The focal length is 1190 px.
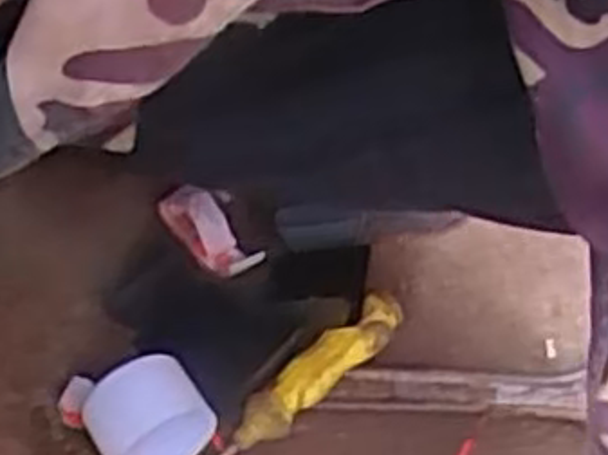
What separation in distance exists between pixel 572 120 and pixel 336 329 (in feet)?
1.143

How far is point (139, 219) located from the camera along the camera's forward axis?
2.364 feet

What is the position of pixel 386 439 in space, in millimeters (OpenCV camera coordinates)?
(46, 117, 659)

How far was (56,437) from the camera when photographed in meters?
0.648

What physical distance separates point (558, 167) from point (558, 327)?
0.374m

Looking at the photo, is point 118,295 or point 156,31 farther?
point 118,295

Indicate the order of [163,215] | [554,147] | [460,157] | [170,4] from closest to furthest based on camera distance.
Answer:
[170,4], [554,147], [460,157], [163,215]

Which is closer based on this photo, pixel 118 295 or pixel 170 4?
pixel 170 4

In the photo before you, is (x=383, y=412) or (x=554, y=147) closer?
(x=554, y=147)

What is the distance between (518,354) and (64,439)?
0.852 ft

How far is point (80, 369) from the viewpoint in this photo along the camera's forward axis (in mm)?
668

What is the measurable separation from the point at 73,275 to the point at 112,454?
0.121 meters

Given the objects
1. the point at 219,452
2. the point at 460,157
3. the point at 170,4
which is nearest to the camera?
the point at 170,4

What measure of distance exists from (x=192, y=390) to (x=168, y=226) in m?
0.130

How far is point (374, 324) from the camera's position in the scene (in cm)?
66.8

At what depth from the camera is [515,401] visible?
26.26 inches

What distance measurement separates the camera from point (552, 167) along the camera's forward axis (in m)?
0.350

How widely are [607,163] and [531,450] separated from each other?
37.0cm

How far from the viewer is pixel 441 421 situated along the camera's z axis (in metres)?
0.660

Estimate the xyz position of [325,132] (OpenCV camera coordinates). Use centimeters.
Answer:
(0.8, -3.6, 45.8)

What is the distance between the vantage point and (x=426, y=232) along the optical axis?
73.6 cm

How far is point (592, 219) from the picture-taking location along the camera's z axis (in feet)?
1.146

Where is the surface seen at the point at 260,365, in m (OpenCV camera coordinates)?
(-0.023, 0.075, 0.655)
